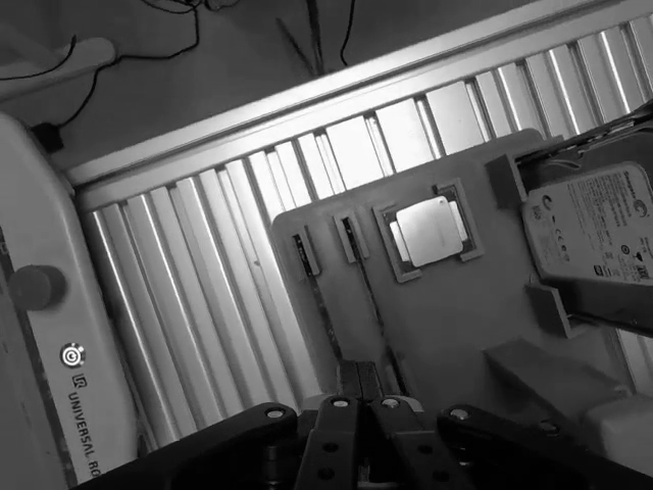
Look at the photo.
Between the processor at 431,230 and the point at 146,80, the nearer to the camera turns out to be the processor at 431,230.
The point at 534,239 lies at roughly 0.276 meters from the camera.
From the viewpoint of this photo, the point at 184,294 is 0.309 meters away.
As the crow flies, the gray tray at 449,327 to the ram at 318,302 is 0.099 meters.
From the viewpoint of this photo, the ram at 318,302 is 0.297 meters away.
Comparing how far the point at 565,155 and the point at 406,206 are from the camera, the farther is the point at 406,206.
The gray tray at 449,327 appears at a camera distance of 0.294 meters.
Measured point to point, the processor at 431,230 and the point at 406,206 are 0.024 meters apart.
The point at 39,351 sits 0.269 meters from the camera.
